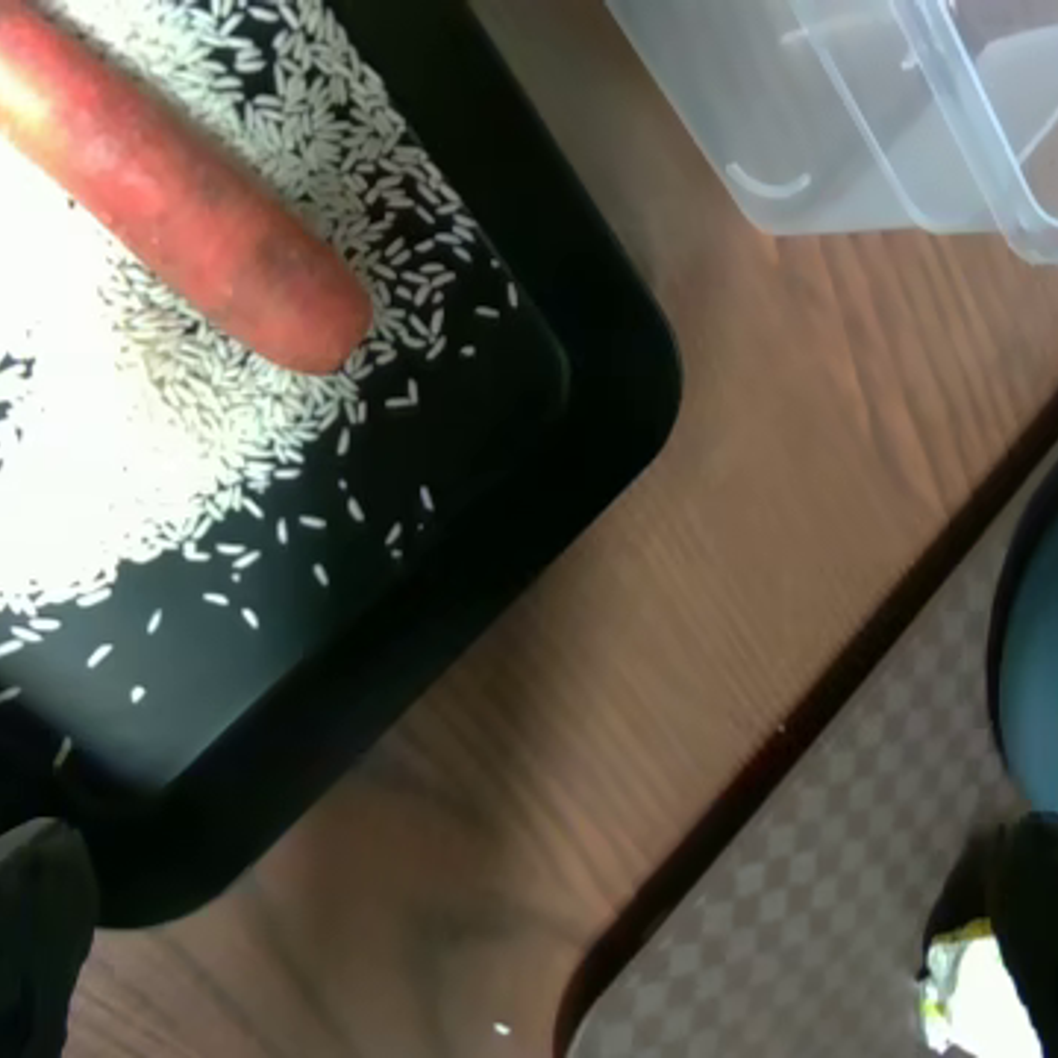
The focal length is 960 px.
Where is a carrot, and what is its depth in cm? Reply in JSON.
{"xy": [174, 195], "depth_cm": 18.6}
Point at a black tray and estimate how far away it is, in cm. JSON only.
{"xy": [189, 794], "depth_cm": 22.9}
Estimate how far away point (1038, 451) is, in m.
0.37
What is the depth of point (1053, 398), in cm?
37.1
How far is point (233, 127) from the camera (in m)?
0.21
